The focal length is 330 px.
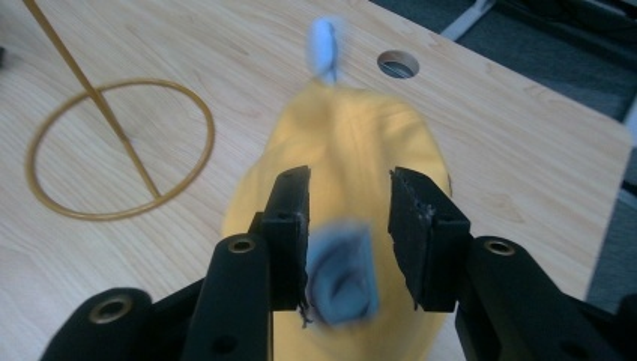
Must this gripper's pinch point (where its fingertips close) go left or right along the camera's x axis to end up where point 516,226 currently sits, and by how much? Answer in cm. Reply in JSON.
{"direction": "right", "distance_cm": 16.3}

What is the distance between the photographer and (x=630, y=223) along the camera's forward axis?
97.6cm

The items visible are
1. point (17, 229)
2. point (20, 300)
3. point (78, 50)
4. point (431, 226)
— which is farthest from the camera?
point (78, 50)

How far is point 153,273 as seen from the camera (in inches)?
9.58

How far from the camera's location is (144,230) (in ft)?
0.85

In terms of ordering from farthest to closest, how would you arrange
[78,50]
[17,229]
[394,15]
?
[394,15]
[78,50]
[17,229]

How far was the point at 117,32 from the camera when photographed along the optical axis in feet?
1.24

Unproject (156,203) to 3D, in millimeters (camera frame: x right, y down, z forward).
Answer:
(-133, 20, 269)

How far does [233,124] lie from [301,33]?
159mm

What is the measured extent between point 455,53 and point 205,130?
1.014ft

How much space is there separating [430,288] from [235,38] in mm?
385

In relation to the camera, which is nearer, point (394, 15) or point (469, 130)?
point (469, 130)

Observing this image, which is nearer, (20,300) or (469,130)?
(20,300)

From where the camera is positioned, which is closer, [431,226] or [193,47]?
[431,226]

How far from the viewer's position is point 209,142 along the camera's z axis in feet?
1.00

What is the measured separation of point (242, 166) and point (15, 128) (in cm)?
21.5

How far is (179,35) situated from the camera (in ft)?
1.26

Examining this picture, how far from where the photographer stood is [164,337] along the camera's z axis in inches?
2.43

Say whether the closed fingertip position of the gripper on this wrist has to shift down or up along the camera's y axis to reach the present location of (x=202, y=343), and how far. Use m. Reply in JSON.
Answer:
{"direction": "down", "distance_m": 0.017}

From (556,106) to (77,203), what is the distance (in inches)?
19.11

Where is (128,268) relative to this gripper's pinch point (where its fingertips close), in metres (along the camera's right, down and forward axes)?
(-0.151, 0.060, 0.131)

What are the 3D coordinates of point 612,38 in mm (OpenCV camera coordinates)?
(1311, -631, 1449)

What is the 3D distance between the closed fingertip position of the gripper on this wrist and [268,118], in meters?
0.23

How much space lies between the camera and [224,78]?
0.35 metres

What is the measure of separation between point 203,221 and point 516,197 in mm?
277

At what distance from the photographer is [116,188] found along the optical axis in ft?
0.91

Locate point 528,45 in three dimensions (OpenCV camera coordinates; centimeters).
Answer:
(90.1, -57.5, 138.9)
